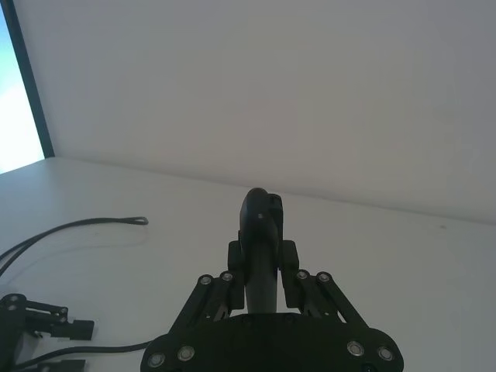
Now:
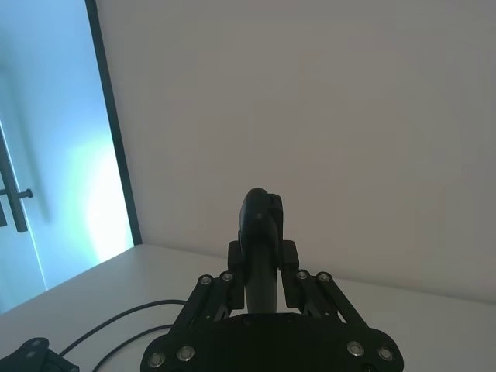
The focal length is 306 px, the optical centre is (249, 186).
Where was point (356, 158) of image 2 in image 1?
[279, 68]
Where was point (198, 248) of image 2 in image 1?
[119, 161]
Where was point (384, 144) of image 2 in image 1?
[307, 55]
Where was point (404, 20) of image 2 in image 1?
out of view
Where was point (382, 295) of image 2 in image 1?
[293, 202]
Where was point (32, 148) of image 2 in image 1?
out of view
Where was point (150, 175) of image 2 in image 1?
[60, 78]
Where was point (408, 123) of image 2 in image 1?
[330, 34]
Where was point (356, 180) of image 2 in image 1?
[278, 91]
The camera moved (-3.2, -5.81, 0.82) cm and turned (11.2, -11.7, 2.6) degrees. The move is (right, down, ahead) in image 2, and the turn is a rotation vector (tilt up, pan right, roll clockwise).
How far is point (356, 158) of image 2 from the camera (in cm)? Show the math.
Match in image 1: (279, 68)
Lens distortion: small
Without the rotation = (279, 68) rotated by (-11.2, 11.7, -2.6) degrees = (337, 127)
Disparity in y = 127 - 158 = -31 px
Pixels from centre = 127 - 186 = -59 px
Depth = (focal length · move down - pixels from centre · move ahead) / disparity = (306 · (-5.81) - (-59) · 0.82) / (-31) = (-1777.86 - (-48.38)) / (-31) = -1729.48 / (-31) = 55.8 cm
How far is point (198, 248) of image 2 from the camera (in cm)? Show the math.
Match in image 1: (119, 161)
Lens distortion: small
Without the rotation = (119, 161) rotated by (-11.2, 11.7, -2.6) degrees = (188, 225)
Disparity in y = 225 - 248 = -23 px
Pixels from centre = 225 - 186 = 39 px
Depth = (focal length · move down - pixels from centre · move ahead) / disparity = (306 · (-5.81) - 39 · 0.82) / (-23) = (-1777.86 - 31.98) / (-23) = -1809.84 / (-23) = 78.7 cm
